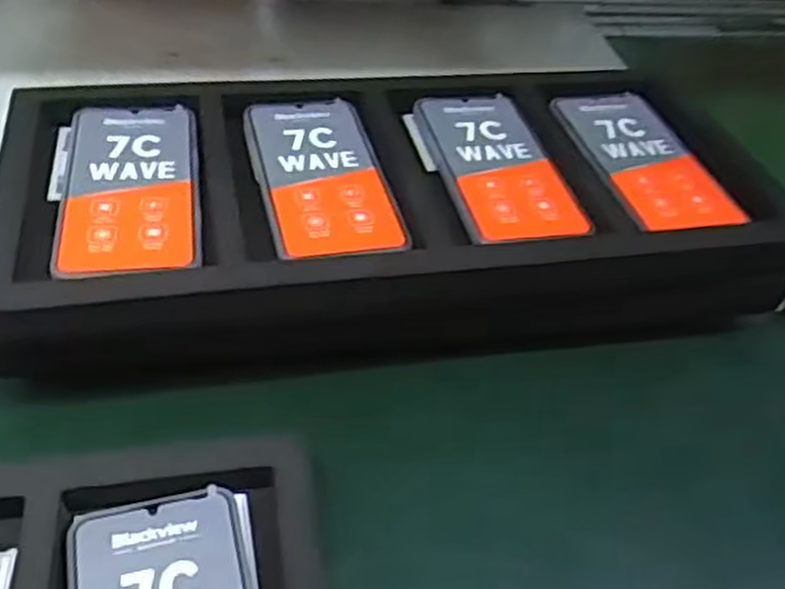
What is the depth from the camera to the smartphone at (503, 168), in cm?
53.0
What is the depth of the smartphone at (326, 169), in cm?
50.5
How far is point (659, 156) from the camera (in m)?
0.541
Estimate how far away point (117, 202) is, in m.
0.476
